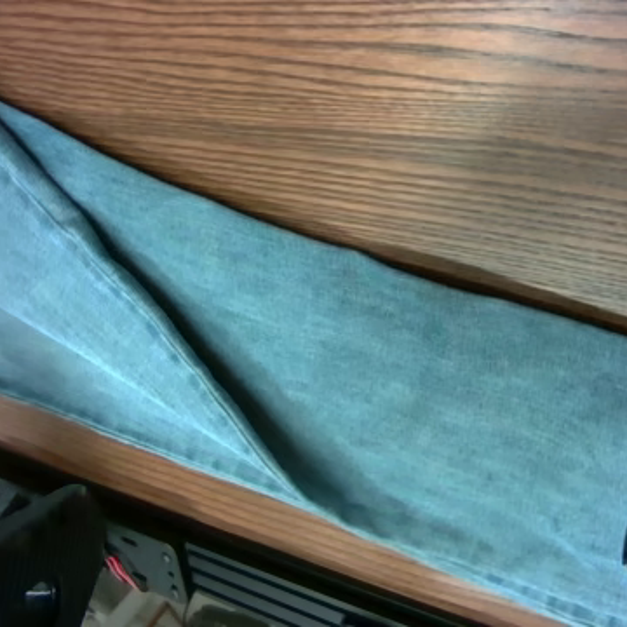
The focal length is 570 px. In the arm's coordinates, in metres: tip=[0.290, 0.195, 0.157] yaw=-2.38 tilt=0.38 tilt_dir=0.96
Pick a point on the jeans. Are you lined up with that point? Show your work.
Jeans: pixel (464, 424)
Spot straight below the gripper: (514, 215)
Gap right in the image: about -0.010 m
Gap up in the image: about -0.112 m
Image right, in the arm's axes = (cos(yaw), sin(yaw)) = (cos(-2.38), sin(-2.38)) = (-0.724, -0.690)
Image up, in the arm's axes = (-sin(yaw), cos(yaw)) = (0.690, -0.724)
Move = gap right * image right + gap up * image up = -0.010 * (-0.724, -0.690) + (-0.112) * (0.690, -0.724) = (-0.070, 0.088) m
Target = tip + move = (0.290, 0.195) + (-0.070, 0.088) = (0.220, 0.283) m
Distance to move = sqrt((-0.070)^2 + 0.088^2) = 0.112 m
Lined up (within 0.02 m)? 0.112 >= 0.02, so no
